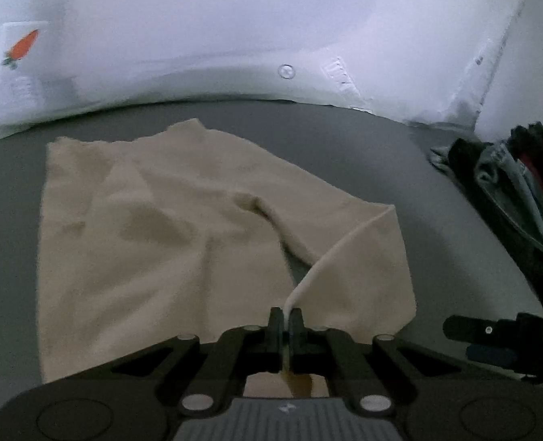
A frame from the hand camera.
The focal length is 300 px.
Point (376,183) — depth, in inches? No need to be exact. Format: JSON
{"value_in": 17}
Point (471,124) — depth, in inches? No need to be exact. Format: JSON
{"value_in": 25}
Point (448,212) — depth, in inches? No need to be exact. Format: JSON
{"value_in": 16}
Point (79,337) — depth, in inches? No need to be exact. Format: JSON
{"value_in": 8}
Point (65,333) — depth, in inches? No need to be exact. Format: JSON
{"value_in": 8}
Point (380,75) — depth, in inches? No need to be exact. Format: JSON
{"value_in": 20}
